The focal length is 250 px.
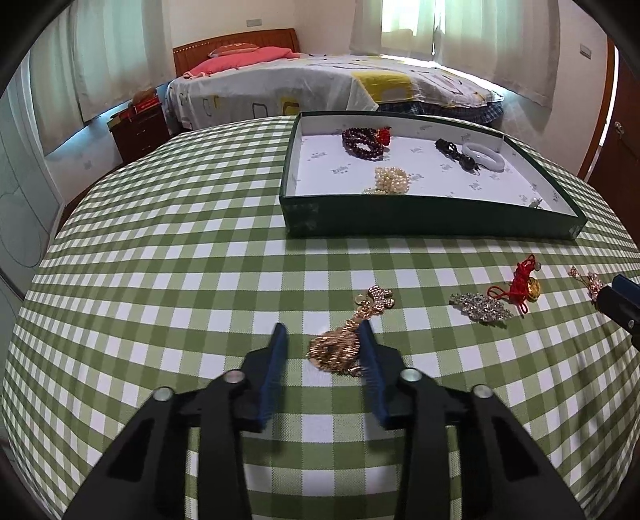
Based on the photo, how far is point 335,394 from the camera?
10.8 centimetres

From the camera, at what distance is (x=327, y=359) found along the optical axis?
117 millimetres

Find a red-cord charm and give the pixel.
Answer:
(524, 282)

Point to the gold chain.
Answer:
(340, 348)

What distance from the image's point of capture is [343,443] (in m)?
0.092

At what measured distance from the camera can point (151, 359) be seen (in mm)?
115

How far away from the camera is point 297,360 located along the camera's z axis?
0.119m

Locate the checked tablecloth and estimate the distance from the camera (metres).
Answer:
(160, 280), 0.153 metres

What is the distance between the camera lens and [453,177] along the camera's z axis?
22.9cm

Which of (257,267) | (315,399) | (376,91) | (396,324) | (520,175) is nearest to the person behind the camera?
(315,399)

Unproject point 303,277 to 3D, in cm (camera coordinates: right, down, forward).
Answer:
(-1.2, 0.5, 15.2)

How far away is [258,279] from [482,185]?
252 millimetres

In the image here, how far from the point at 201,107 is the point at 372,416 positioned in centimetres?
150.8

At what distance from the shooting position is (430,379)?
7.4 cm

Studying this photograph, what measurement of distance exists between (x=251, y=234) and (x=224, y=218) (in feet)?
0.117

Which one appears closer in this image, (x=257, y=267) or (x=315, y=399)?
(x=315, y=399)

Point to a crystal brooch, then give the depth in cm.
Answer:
[480,307], 12.6 cm

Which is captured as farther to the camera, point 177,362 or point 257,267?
point 257,267

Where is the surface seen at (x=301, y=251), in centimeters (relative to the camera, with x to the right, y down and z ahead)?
(-1.5, -1.2, 16.6)

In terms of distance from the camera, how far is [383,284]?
5.81 inches

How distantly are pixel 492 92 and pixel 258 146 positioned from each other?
5.407 feet
